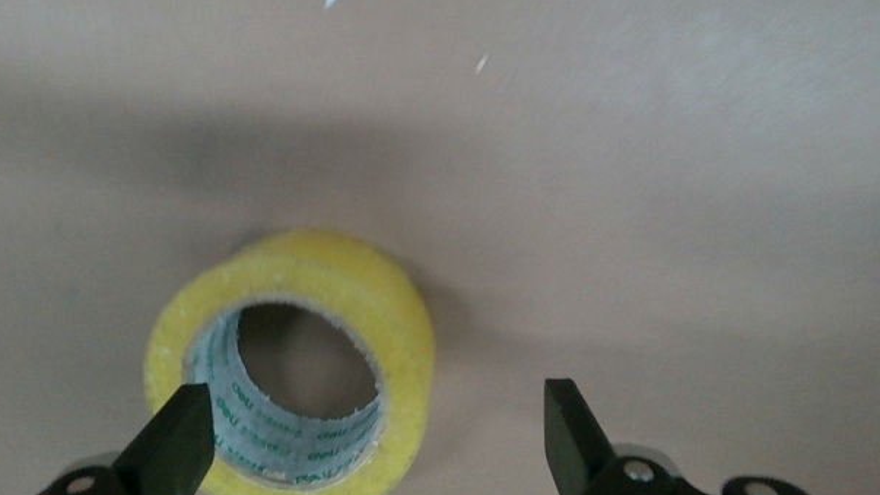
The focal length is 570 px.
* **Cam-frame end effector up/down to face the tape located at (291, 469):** Down.
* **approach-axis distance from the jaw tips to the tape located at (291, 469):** 44 mm.
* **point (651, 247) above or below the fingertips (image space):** Above.
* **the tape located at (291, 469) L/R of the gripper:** Left.
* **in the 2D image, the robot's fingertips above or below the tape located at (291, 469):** Above.
